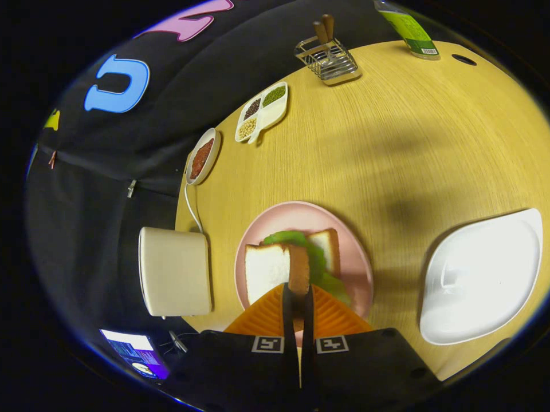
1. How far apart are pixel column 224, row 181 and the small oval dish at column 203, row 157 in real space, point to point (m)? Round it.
Looks like 0.19m.
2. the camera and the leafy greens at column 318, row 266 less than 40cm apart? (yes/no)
Yes
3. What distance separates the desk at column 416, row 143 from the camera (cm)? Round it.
Roughly 15cm.
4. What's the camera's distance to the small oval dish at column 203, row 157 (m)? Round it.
About 0.54m from the camera.
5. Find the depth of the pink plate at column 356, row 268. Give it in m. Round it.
0.16m, roughly.
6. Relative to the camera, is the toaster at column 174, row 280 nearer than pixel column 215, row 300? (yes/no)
Yes
